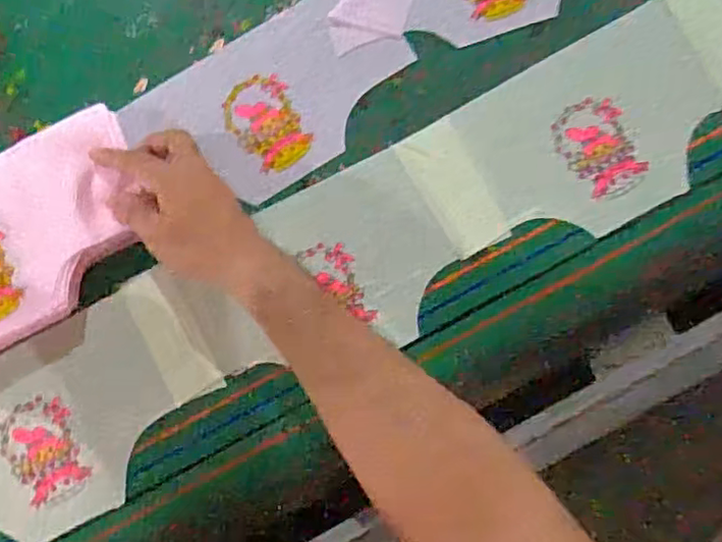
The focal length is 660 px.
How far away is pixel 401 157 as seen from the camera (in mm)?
553

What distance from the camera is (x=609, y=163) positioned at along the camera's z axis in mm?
558

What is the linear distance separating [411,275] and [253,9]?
269 millimetres

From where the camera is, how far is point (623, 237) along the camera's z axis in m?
0.566

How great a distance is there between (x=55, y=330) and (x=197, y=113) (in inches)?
8.49

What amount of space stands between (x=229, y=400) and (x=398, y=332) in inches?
5.87

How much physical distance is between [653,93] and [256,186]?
33.9 centimetres

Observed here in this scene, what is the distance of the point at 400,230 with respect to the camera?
552mm

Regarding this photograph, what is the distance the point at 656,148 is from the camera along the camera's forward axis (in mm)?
558

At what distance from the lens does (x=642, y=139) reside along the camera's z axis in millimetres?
560

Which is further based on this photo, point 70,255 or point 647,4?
point 647,4

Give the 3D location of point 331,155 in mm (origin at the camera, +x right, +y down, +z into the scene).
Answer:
(-25, -98, 551)

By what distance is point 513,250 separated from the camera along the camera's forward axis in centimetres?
55.2

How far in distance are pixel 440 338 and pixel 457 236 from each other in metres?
0.085

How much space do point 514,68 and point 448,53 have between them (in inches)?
2.25

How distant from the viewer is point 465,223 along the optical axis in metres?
0.556

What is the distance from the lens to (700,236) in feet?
1.909

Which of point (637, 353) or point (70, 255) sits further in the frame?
point (637, 353)

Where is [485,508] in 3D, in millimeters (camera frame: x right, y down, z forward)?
(68, 131, 384)

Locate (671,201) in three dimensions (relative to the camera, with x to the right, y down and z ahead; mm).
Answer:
(253, -58, 561)
